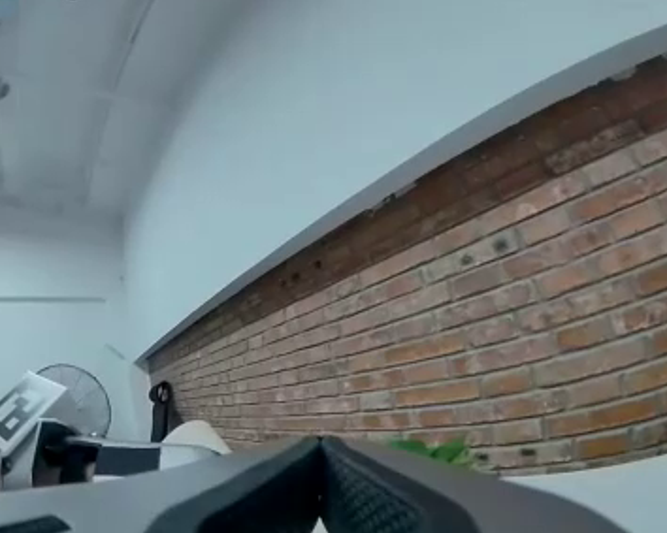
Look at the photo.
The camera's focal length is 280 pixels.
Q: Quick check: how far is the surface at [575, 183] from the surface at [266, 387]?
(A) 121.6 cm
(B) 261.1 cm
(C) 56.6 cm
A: (A) 121.6 cm
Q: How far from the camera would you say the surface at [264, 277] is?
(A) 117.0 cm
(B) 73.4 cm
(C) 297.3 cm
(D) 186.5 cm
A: (A) 117.0 cm
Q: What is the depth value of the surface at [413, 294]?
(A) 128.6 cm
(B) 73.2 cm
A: (B) 73.2 cm
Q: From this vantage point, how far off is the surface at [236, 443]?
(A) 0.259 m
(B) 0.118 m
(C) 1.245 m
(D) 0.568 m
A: (C) 1.245 m
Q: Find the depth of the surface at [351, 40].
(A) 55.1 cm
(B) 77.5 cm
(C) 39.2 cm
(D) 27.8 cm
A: (B) 77.5 cm
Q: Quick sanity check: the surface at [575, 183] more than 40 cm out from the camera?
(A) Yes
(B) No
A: (A) Yes
